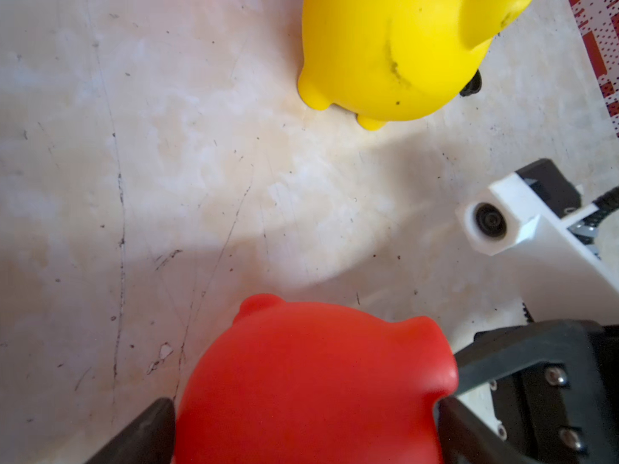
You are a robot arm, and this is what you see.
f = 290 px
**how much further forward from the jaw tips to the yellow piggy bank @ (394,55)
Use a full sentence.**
Ignoring sideways offset, the yellow piggy bank @ (394,55) is ahead of the fingertips along the tool axis by 11.2 cm.

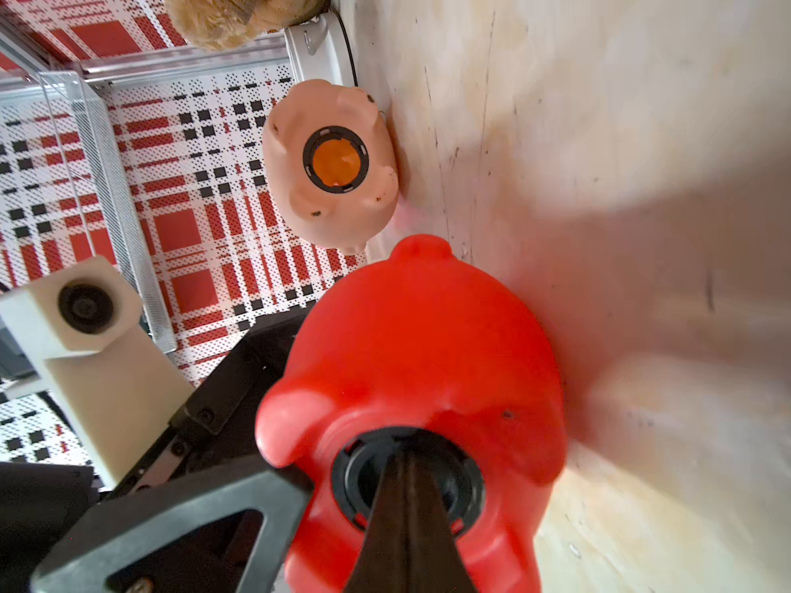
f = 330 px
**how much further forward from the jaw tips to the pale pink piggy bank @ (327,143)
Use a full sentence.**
Ignoring sideways offset, the pale pink piggy bank @ (327,143) is ahead of the fingertips along the tool axis by 19.1 cm.

